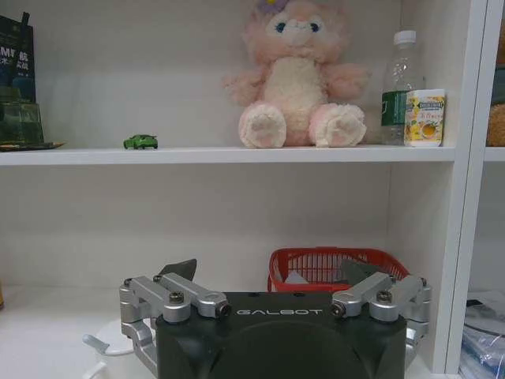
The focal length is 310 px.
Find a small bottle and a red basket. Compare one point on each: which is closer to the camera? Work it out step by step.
Small bottle: at (402, 79), depth ≈ 49.6 cm
Red basket: at (319, 264), depth ≈ 69.5 cm
Depths: 49.6 < 69.5
Closer to the camera: small bottle
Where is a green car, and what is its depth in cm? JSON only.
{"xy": [140, 141], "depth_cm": 51.4}
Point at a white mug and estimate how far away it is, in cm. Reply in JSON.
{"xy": [118, 361], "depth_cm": 39.8}
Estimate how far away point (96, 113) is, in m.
0.690
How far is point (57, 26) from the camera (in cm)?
66.2
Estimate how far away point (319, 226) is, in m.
0.694
